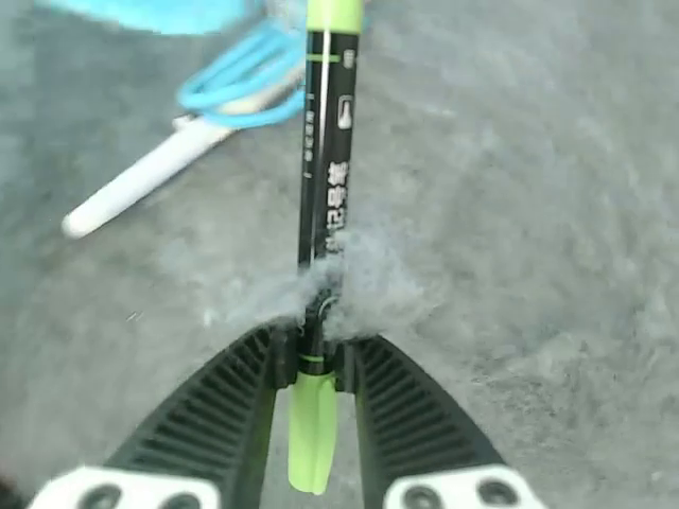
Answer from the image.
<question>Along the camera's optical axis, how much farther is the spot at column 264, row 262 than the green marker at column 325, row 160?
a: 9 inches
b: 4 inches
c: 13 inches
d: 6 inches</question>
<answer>b: 4 inches</answer>
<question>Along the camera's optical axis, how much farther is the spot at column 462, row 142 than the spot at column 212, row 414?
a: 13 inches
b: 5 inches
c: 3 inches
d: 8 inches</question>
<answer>b: 5 inches</answer>
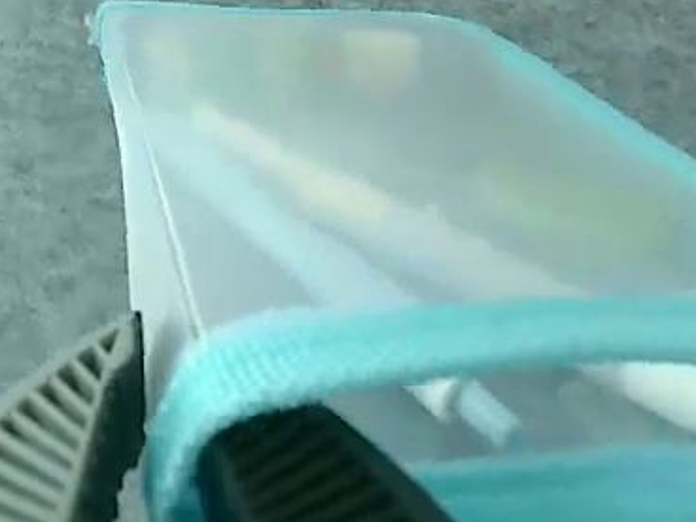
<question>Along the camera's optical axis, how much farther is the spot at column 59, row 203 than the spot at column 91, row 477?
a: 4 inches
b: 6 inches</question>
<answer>b: 6 inches</answer>
